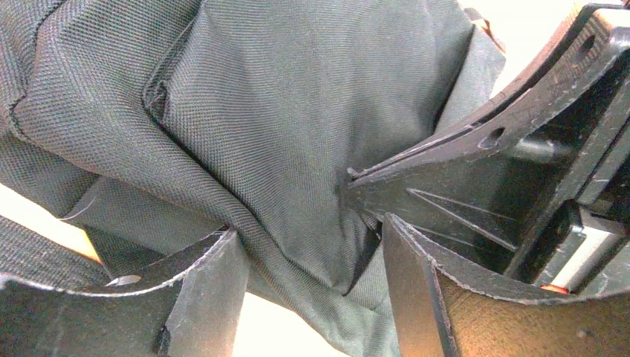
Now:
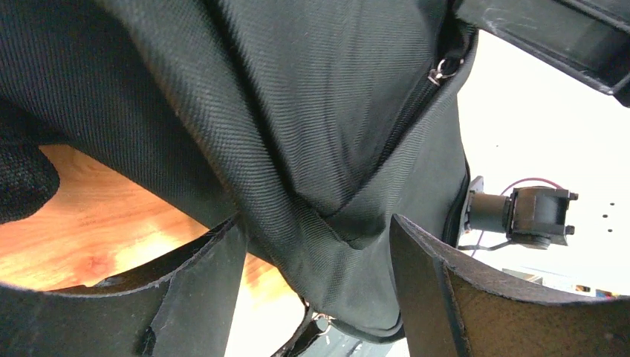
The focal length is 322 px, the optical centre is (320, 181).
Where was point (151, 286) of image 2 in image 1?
on the gripper
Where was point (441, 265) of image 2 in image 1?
on the gripper
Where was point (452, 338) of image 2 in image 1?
on the gripper
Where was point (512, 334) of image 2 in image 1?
on the gripper
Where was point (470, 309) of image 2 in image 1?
on the gripper
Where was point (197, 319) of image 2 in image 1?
on the gripper
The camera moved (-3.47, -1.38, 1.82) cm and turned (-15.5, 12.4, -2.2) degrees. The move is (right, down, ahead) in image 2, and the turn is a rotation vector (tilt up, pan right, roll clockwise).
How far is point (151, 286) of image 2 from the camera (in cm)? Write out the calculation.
Same point in image 1: it moves with the camera, so can't triangulate
Depth ≈ 6.6 cm
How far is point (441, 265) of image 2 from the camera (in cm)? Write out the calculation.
Same point in image 1: it moves with the camera, so can't triangulate
Depth ≈ 8.6 cm
